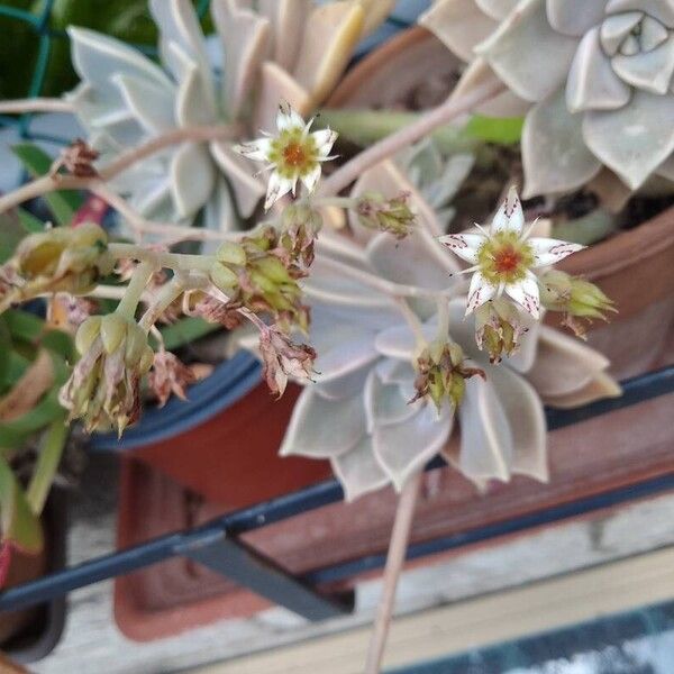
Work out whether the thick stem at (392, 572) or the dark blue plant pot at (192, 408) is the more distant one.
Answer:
The dark blue plant pot.
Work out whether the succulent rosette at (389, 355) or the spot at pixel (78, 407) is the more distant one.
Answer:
The succulent rosette at (389, 355).
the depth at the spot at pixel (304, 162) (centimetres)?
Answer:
About 34.5 cm.
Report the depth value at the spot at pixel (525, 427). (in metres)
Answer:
About 0.406 m.
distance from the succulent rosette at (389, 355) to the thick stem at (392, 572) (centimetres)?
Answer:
About 6.5 cm.
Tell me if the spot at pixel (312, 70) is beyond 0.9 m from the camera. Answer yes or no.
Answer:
No.
